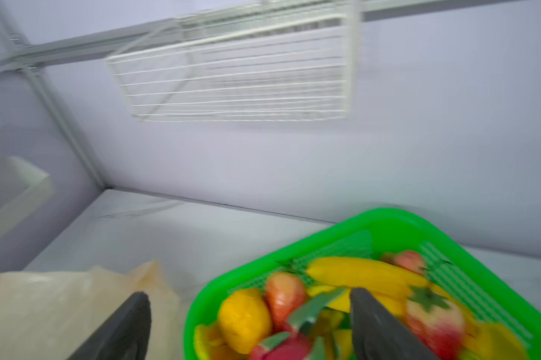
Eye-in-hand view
- Left of the end effector or right of it, where's the strawberry seen at (433, 318)?
Options: left | right
- right
- For a straight-on approach to the smooth round yellow fruit seen at (244, 315), what lateral and vertical repositioning does the gripper need first?
Options: 0 mm right, 207 mm down | 0 mm right, 207 mm up
- 0 mm right, 207 mm down
- What's the remaining forward stroke to the strawberry seen at (433, 318)?
Options: 106 mm | 171 mm | 66 mm | 41 mm
- 106 mm
- How far forward must the end effector still travel before its fingertips draw even with the smooth round yellow fruit seen at (244, 315)?
Options: 128 mm | 241 mm
- 128 mm
- Determine the vertical component, in the gripper camera image, of the strawberry seen at (433, 318)'s offset from the gripper's pointing line.
Options: 181 mm up | 181 mm down
- 181 mm down
